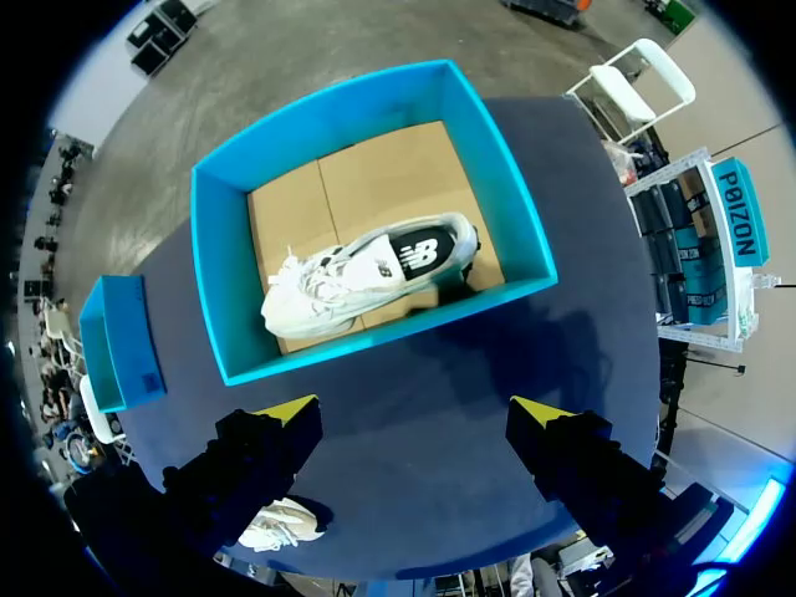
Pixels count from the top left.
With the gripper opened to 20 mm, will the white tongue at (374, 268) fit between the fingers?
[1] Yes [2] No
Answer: 2
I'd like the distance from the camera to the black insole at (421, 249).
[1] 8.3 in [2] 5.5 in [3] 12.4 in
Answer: 3
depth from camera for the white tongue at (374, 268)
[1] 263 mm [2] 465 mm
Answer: 1
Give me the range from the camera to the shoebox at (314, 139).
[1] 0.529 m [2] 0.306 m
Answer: 2
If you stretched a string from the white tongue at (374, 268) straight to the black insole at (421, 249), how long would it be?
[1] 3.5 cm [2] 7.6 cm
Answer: 2
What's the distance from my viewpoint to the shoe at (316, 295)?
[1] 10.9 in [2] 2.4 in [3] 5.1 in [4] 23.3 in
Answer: 1
